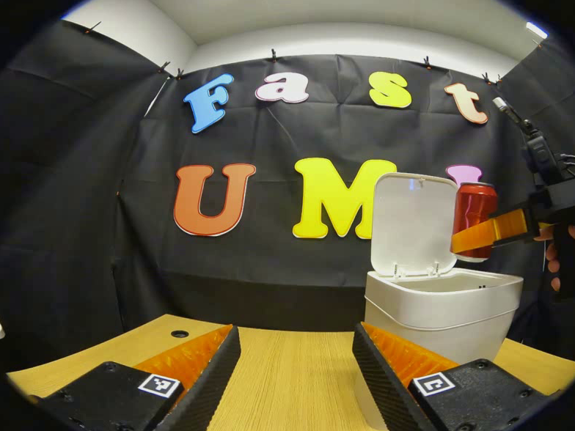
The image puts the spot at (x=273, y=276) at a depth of 67.9 cm.
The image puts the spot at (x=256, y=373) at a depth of 37.7 cm.
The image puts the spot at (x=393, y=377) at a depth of 6.9 cm.
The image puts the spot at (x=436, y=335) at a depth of 16.4 cm.
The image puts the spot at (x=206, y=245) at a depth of 71.4 cm.
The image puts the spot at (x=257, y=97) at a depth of 83.3 cm.
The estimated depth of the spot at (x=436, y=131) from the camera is 74.7 cm.
